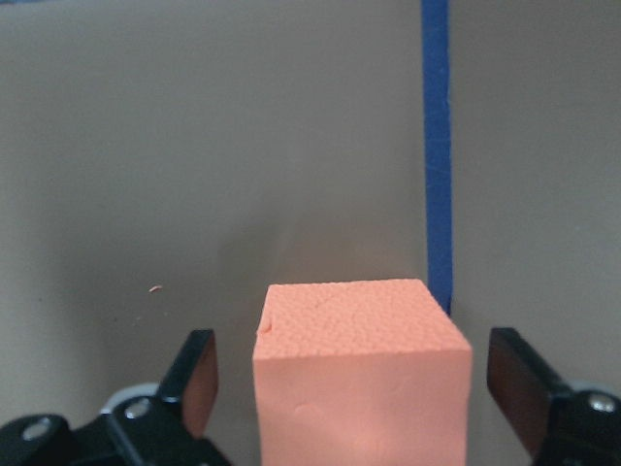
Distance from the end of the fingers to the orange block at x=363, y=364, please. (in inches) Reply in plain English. The gap between the jaw tips and the orange block at x=363, y=364 is about 1.4 in.
